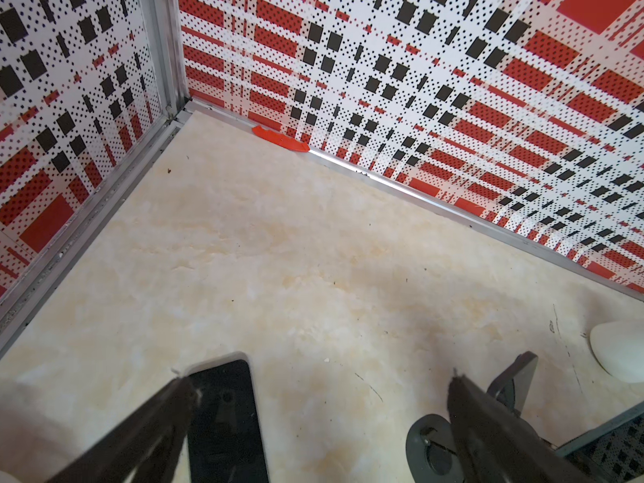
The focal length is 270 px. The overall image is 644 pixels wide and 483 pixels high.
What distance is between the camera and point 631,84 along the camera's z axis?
14.81 inches

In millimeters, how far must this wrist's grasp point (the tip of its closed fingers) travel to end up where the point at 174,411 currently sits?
48

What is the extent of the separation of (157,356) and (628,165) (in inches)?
30.19

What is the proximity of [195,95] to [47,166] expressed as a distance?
28.1 centimetres

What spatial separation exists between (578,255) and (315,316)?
673mm

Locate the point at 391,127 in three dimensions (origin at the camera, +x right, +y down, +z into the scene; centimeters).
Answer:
(13.0, -19.9, 50.7)

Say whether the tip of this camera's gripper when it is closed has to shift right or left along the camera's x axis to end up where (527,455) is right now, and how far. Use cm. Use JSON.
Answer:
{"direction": "right", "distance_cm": 4.9}

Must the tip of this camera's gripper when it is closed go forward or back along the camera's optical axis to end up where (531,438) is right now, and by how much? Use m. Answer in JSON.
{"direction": "back", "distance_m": 0.027}

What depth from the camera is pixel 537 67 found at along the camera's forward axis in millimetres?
385

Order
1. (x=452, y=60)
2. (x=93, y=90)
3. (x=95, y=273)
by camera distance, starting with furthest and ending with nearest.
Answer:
(x=452, y=60) → (x=93, y=90) → (x=95, y=273)

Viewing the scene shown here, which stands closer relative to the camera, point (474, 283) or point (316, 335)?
point (316, 335)

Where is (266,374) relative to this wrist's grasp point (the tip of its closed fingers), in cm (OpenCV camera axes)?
(-6.5, 10.0, 23.3)

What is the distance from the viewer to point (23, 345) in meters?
0.272

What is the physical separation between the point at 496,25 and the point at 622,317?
622mm

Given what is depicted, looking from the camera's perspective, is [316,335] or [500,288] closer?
[316,335]

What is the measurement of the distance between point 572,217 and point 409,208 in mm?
367

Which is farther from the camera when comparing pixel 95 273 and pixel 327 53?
pixel 327 53

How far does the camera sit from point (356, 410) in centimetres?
34.1

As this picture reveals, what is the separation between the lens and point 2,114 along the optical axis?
10.17 inches

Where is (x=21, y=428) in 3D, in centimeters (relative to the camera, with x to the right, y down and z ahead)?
(-27.4, 16.0, 24.7)

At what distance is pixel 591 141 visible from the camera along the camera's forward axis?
0.451m

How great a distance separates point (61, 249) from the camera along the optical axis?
363mm

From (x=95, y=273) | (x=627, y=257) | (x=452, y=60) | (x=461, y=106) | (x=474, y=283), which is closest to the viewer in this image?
(x=95, y=273)

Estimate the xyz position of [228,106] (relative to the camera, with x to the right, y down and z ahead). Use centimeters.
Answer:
(-18.4, -24.9, 53.0)

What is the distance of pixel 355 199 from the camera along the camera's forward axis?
50.3 centimetres

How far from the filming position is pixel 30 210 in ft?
1.048

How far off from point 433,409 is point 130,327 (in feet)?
1.287
